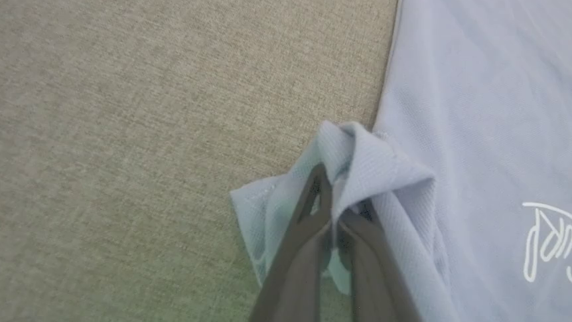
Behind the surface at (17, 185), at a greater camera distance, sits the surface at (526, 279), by 2 centimetres.
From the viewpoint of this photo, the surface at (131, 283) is 11 centimetres away.
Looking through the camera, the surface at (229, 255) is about 12 centimetres away.
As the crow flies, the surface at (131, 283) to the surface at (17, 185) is 5 centimetres.
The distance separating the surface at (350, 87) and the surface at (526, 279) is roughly 12 centimetres.
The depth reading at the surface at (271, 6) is 16 centimetres.
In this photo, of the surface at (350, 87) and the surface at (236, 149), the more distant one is the surface at (350, 87).
